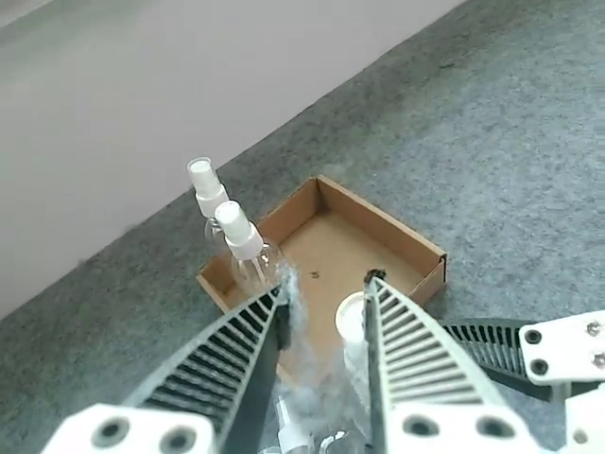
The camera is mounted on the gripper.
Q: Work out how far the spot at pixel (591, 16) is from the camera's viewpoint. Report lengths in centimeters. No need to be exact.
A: I'd estimate 52 centimeters.
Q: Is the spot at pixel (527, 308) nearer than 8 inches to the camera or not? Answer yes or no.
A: No
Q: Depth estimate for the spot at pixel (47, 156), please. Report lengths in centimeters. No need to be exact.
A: It's about 41 centimeters away.
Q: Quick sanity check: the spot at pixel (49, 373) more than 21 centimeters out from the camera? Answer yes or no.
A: Yes
